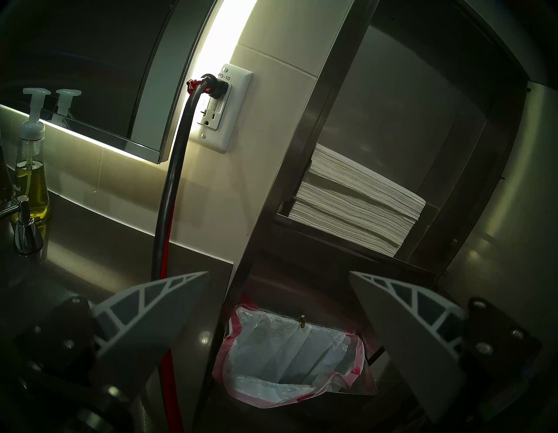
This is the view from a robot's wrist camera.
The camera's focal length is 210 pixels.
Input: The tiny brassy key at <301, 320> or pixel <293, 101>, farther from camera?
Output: The tiny brassy key at <301, 320>
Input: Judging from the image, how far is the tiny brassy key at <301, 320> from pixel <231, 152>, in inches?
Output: 17.9 in
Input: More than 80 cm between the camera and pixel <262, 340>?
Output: Nope
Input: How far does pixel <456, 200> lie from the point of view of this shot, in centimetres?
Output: 36.0 cm
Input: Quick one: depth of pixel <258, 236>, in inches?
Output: 14.2 in
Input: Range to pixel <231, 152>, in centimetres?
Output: 31.6 cm
